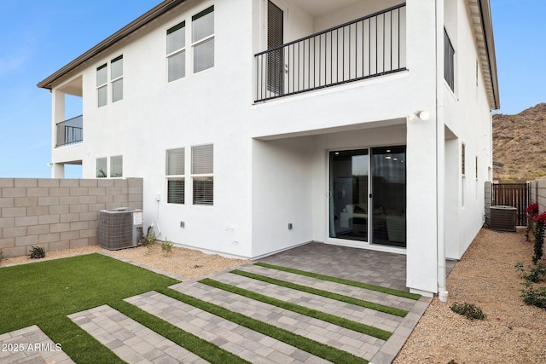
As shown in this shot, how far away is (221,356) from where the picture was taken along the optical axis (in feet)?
9.76

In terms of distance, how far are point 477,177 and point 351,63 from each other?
6.32 meters

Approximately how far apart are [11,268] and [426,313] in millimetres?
7685

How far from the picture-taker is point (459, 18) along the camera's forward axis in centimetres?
625

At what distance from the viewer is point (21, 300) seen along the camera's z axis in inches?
174

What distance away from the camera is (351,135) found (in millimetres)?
7793

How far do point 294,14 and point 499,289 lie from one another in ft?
24.6

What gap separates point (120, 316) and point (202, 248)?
3.75 m

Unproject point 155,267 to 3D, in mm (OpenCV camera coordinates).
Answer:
(-2464, 1792, 6316)

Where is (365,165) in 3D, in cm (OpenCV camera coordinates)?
(237, -41, 770)

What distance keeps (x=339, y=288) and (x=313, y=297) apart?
588mm

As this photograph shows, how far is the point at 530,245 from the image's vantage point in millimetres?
8227

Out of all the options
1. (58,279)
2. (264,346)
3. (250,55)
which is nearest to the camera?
(264,346)

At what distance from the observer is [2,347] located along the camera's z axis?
3.18 metres

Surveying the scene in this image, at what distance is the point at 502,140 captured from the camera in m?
37.3

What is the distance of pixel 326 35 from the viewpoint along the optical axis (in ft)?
25.1

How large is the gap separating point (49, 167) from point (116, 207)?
9415 millimetres

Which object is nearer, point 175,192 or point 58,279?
point 58,279

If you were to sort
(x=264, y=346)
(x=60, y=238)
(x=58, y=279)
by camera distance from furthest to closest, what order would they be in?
(x=60, y=238), (x=58, y=279), (x=264, y=346)

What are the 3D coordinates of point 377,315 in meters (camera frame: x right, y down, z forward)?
(1.35, 1.73, 3.88)

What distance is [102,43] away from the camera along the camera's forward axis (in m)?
10.3
